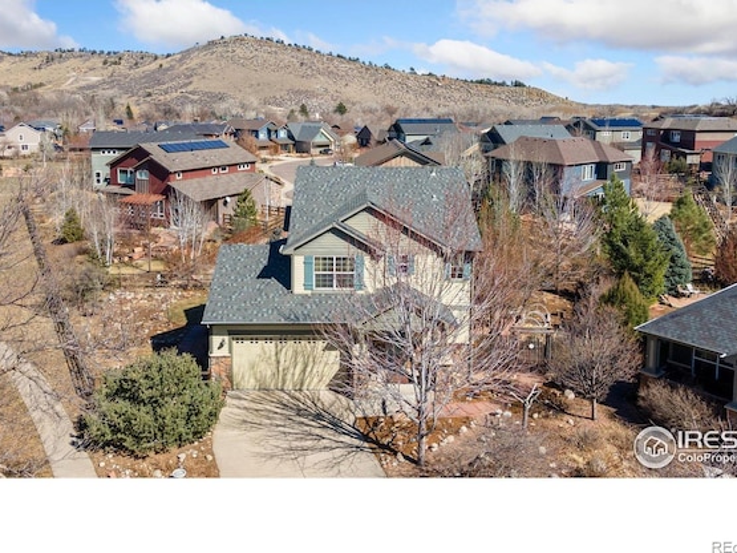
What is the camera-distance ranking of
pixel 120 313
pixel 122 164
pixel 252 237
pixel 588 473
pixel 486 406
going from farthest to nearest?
pixel 122 164, pixel 252 237, pixel 120 313, pixel 486 406, pixel 588 473

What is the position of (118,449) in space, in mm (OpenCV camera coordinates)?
(-5469, 3796, 15877)

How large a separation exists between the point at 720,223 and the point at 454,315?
23.8 metres

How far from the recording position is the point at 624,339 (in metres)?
19.3

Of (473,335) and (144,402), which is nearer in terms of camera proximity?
(144,402)

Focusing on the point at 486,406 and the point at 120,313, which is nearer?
the point at 486,406

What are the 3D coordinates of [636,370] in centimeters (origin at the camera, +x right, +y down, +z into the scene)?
(707, 247, 1903)

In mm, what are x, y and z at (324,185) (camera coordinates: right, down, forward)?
(-1372, -2848, 22663)

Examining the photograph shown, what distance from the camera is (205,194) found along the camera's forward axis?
43264 mm

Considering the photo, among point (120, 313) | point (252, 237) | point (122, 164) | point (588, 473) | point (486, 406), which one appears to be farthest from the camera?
point (122, 164)

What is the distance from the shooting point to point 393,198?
21122mm

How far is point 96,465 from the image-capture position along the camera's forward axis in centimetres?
1537

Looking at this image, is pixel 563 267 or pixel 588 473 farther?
pixel 563 267

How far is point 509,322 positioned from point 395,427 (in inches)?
281

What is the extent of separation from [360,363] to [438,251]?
184 inches

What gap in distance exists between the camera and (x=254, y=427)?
17591 mm

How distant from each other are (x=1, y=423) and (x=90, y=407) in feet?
7.47

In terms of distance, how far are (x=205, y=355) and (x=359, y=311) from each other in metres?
6.12

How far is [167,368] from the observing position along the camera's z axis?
52.7ft

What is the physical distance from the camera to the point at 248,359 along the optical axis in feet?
65.1

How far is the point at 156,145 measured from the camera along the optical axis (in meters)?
47.5

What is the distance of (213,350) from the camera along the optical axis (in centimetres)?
1977

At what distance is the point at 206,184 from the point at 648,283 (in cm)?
2854
